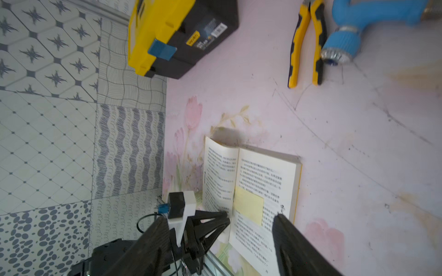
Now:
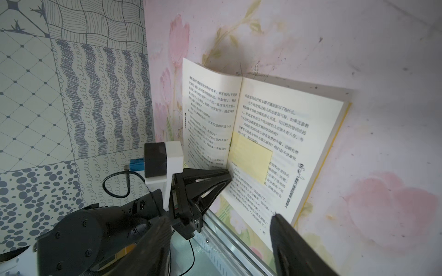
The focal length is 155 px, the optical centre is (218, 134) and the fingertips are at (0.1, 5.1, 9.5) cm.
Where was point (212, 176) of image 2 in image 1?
[214, 217]
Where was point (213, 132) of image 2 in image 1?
[220, 184]
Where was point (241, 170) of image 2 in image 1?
[243, 216]
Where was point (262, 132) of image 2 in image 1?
[255, 185]
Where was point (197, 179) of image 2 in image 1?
[202, 219]
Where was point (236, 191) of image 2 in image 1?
[241, 236]
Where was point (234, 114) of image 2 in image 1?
[235, 172]
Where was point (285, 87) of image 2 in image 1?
[265, 155]
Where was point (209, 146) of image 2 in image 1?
[218, 196]
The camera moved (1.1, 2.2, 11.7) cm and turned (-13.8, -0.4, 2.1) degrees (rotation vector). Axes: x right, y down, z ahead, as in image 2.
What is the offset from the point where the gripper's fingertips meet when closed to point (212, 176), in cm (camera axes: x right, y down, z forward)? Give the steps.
Match in image 1: (214, 217)
Lens distortion: small
Corrected for the turn = (214, 217) rotated by (13.8, 0.4, -2.1) degrees = (218, 174)
Shift in x = 218 − 212 = 6 px, too small to triangulate
Depth by eye ≈ 25.9 cm
Right of the camera ≈ -1.1 cm
Down from the camera ≈ 6.5 cm
From the fingertips = (right, down, depth) − fingertips = (-1.1, 6.5, 25.9) − (0.1, 5.1, 9.5) = (-1.2, 1.4, 16.4) cm
Between the fingers? no
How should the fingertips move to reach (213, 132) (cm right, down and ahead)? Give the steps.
Match in image 1: (220, 184)
Lens distortion: small, but non-square pixels can throw off triangulation
Depth by eye ≈ 24.1 cm
Right of the camera ≈ -0.9 cm
Down from the camera ≈ -0.4 cm
From the fingertips = (right, down, depth) − fingertips = (-0.9, -0.4, 24.1) − (0.1, 5.1, 9.5) = (-1.0, -5.5, 14.6) cm
Between the fingers? no
